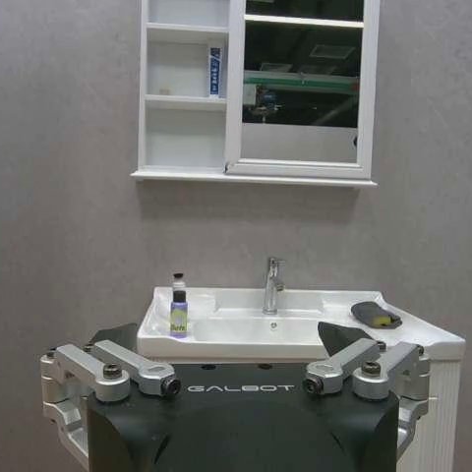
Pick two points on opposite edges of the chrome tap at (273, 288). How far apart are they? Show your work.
Real span ≈ 18.8 cm
Edge pixels: (271, 313), (277, 259)
Span in the image = √((277 - 271)² + (313 - 259)²) = 54 px
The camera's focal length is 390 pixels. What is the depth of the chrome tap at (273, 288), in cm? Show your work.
Depth = focal length × real span / span in the image = 390 × 18.8 / 54 = 135.8 cm
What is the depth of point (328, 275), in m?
1.388
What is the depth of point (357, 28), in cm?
125.2
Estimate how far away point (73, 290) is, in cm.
134.3
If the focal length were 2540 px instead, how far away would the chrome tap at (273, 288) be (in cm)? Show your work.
Depth = focal length × real span / span in the image = 2540 × 18.8 / 54 = 884.3 cm
